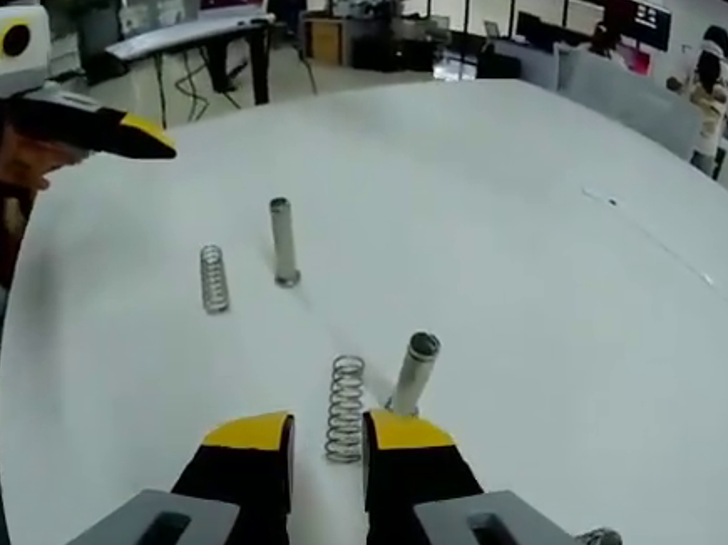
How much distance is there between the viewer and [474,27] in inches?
174.03

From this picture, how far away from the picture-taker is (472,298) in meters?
0.220

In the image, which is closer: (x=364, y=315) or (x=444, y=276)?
(x=364, y=315)

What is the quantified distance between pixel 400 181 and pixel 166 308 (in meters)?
0.238

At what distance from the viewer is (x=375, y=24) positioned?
3.996 meters

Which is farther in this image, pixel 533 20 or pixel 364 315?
pixel 533 20

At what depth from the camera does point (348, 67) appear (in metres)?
4.369

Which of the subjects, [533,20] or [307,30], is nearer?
[533,20]

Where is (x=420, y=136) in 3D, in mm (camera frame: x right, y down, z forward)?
(78, -176, 434)

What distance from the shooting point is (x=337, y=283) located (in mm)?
224

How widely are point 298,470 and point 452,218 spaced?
0.226 meters

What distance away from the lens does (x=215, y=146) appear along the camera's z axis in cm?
39.5

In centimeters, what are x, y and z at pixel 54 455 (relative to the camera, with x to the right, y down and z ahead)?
(-15.3, 9.9, 11.0)

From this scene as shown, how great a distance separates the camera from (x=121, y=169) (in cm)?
35.1

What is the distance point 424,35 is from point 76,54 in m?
5.386

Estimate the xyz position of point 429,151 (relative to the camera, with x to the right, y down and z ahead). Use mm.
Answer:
(80, -141, 397)

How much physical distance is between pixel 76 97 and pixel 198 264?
0.533 feet

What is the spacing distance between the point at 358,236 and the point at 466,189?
13.5 centimetres

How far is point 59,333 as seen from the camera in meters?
0.168

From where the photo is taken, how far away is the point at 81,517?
9.2 centimetres

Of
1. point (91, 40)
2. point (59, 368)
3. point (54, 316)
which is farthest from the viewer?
point (91, 40)

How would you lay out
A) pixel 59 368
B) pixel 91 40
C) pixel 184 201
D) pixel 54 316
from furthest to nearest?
pixel 91 40
pixel 184 201
pixel 54 316
pixel 59 368

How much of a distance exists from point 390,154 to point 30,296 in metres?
0.384
